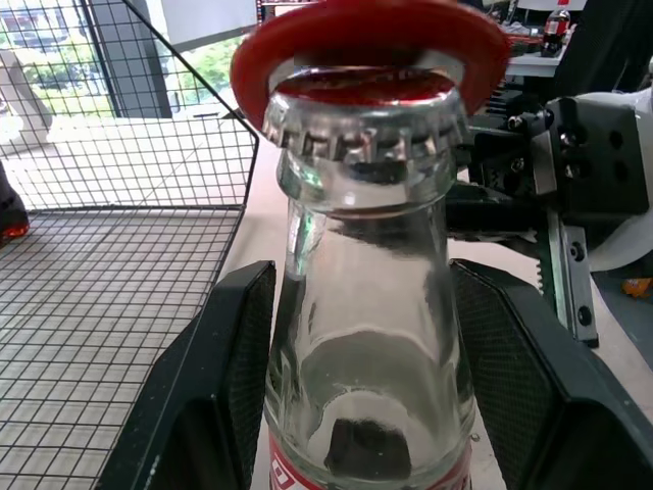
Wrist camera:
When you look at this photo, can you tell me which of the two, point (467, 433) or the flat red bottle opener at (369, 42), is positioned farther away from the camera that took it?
point (467, 433)
